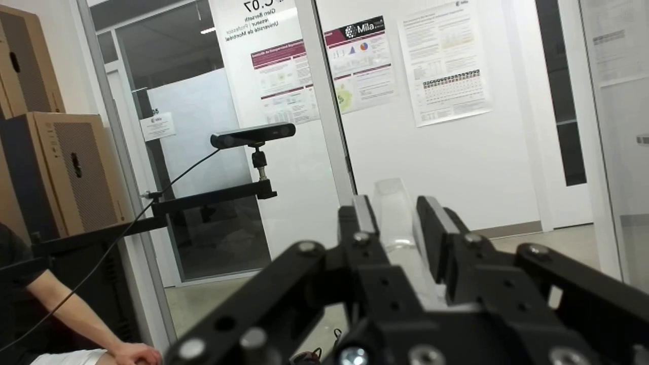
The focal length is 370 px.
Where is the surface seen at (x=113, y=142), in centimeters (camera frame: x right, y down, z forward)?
(-113.3, -22.1, 200.8)

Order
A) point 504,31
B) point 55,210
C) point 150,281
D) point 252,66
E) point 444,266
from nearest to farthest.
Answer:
1. point 444,266
2. point 55,210
3. point 150,281
4. point 504,31
5. point 252,66

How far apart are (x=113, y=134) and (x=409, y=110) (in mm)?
2191

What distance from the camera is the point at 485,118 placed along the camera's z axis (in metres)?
3.033

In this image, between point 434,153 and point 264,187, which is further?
point 434,153

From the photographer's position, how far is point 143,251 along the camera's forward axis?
6.803 ft

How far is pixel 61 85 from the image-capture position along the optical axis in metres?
2.180

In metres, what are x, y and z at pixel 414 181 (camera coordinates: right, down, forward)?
(0.791, -0.013, 3.248)

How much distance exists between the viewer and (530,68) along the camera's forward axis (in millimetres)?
2908

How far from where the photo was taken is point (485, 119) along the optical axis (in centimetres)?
303.4

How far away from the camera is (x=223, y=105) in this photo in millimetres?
3396

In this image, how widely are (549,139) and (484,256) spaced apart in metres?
3.378

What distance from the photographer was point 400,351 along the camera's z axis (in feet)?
0.242

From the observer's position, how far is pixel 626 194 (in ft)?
3.687

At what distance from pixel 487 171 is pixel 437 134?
52.1 centimetres

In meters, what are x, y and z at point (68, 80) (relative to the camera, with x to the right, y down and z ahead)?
(-1.477, -0.596, 2.155)

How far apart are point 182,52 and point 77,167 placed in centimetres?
190.7

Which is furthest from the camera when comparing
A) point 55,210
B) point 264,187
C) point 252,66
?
point 252,66

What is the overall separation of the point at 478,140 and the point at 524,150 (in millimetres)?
367

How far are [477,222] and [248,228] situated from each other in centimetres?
212.5

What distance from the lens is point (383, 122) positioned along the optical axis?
318.2 cm

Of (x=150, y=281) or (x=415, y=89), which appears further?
(x=415, y=89)

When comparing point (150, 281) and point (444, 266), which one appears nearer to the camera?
point (444, 266)
